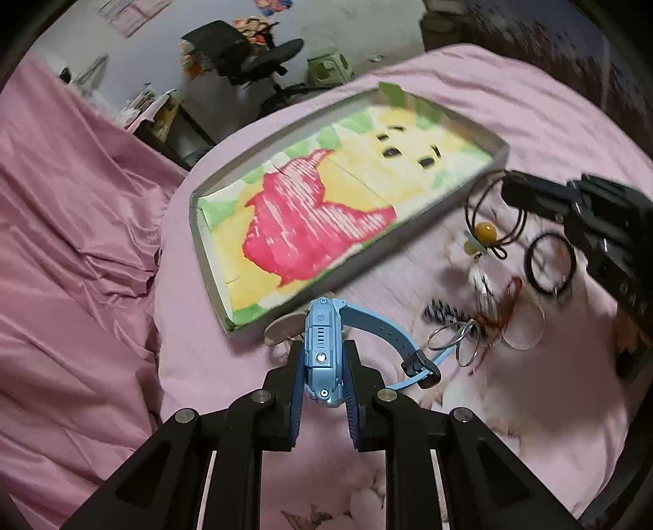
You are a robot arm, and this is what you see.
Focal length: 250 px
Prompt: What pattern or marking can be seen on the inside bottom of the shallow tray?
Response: It has a yellow and green checked pattern with a pinkish-red shape and a simple face with dark eyes.

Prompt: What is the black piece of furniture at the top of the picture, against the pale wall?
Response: It is a black office chair.

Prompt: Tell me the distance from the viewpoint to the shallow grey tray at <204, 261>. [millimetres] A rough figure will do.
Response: 252 millimetres

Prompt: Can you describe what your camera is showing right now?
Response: My black gripper is around a blue watch on a round surface covered in pink cloth, with a shallow decorated tray, some hair ties and rings nearby, and an office chair in the background.

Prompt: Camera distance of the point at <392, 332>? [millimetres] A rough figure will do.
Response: 134 millimetres

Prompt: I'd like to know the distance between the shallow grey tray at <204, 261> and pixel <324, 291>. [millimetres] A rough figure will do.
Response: 141 millimetres

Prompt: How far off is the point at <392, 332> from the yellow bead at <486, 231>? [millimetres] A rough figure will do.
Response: 94 millimetres

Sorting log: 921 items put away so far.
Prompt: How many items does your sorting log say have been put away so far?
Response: The log says 921 items have been put away so far.

